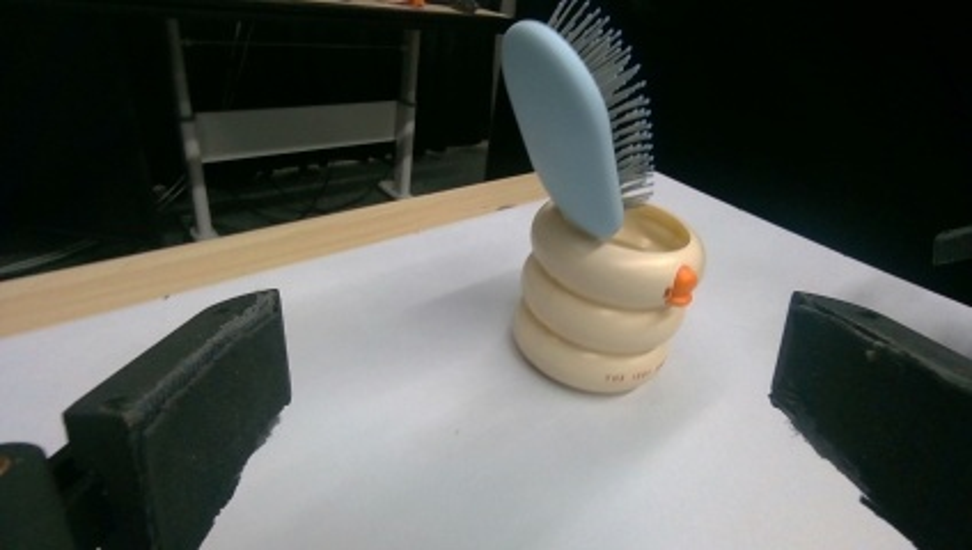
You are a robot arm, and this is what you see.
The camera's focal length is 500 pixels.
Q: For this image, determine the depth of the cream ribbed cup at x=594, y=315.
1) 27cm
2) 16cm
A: 1
